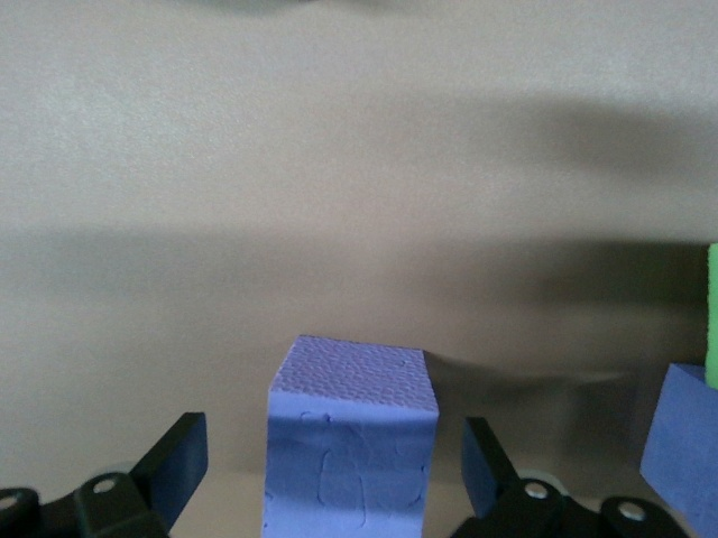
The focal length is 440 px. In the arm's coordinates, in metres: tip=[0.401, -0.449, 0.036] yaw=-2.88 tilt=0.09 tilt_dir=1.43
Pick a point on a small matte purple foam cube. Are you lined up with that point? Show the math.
Small matte purple foam cube: at (352, 406)
Going straight down, the gripper lands at: (335, 438)
Offset right in the image: about 0.007 m
Offset up in the image: about 0.020 m
Image right, in the arm's axes = (cos(yaw), sin(yaw)) = (cos(-2.88), sin(-2.88)) = (-0.966, -0.259)
Image up, in the arm's axes = (-sin(yaw), cos(yaw)) = (0.259, -0.966)
Move = offset right * image right + offset up * image up = 0.007 * (-0.966, -0.259) + 0.020 * (0.259, -0.966) = (-0.002, -0.021) m
Goal = tip + move = (0.401, -0.449) + (-0.002, -0.021) = (0.399, -0.470) m
Distance to move = sqrt((-0.002)^2 + (-0.021)^2) = 0.021 m
Lined up (within 0.02 m)? 0.021 >= 0.02, so no
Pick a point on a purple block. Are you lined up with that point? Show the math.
Purple block: at (679, 465)
Going straight down, the gripper lands at: (335, 438)
Offset right in the image: about 0.147 m
Offset up in the image: about -0.029 m
Image right, in the arm's axes = (cos(yaw), sin(yaw)) = (cos(-2.88), sin(-2.88)) = (-0.966, -0.259)
Image up, in the arm's axes = (-sin(yaw), cos(yaw)) = (0.259, -0.966)
Move = offset right * image right + offset up * image up = 0.147 * (-0.966, -0.259) + (-0.029) * (0.259, -0.966) = (-0.150, -0.010) m
Goal = tip + move = (0.401, -0.449) + (-0.150, -0.010) = (0.251, -0.459) m
Distance to move = sqrt((-0.150)^2 + (-0.010)^2) = 0.150 m
Lined up (within 0.02 m)? 0.150 >= 0.02, so no
